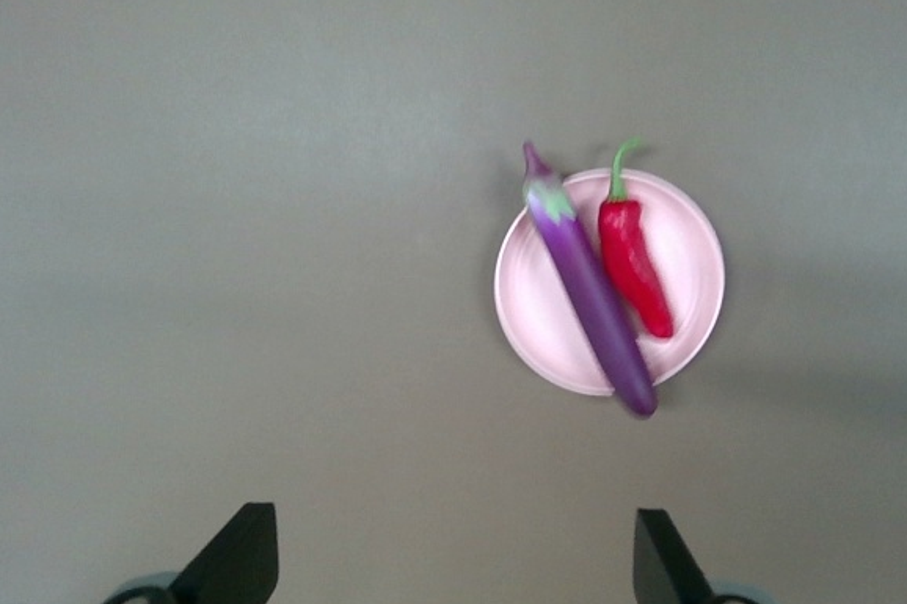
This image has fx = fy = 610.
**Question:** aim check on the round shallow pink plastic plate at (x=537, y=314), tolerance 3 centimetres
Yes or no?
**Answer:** No

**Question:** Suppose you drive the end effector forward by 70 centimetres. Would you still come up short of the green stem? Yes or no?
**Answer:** No

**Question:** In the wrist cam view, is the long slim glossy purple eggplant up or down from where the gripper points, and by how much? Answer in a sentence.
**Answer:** Shift 4.0 centimetres up to line up.

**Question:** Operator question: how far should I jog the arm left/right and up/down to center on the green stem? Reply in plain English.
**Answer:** 11.3 centimetres right and 13.3 centimetres up in the gripper's own frame.

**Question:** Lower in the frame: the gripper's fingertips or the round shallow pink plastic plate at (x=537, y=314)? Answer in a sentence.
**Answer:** The gripper's fingertips are lower in the frame.

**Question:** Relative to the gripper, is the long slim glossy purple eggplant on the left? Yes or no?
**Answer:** No

